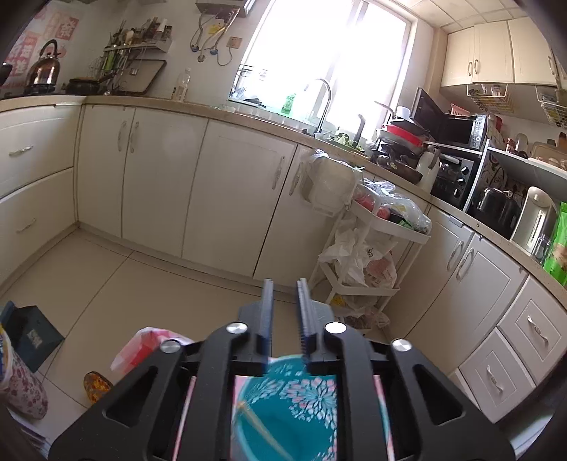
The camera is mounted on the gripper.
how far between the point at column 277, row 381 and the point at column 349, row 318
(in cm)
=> 87.4
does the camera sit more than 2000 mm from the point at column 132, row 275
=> no
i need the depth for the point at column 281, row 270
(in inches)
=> 41.9
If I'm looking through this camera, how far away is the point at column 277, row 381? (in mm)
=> 156
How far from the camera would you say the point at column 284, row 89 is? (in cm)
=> 122.9
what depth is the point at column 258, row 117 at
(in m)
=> 1.210
